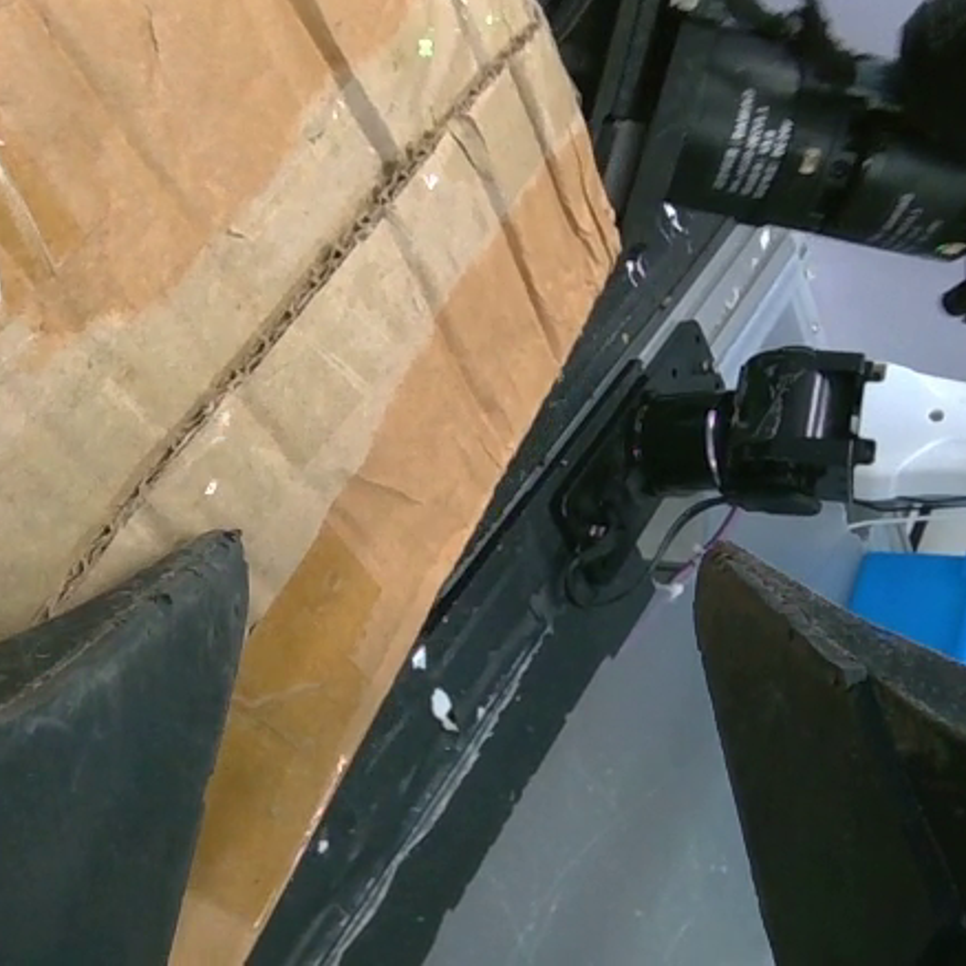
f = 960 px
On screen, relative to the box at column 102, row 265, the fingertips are lower.
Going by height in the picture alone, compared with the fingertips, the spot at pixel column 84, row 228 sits higher.
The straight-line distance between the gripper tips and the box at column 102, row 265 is 68 millimeters.
